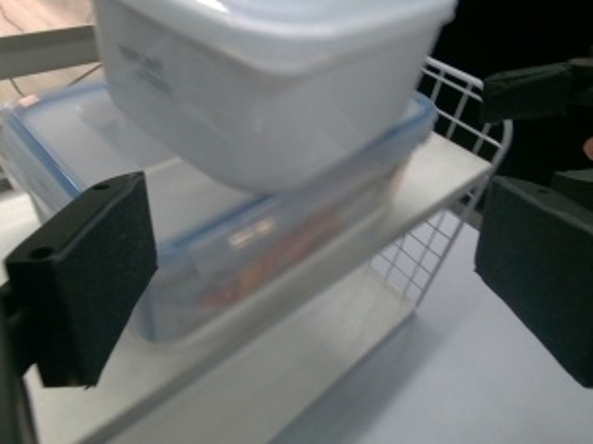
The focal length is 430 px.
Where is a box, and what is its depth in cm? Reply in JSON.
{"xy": [263, 65], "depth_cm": 12.9}
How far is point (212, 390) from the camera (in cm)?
35.5
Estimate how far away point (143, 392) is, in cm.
16.5
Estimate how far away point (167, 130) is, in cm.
16.9
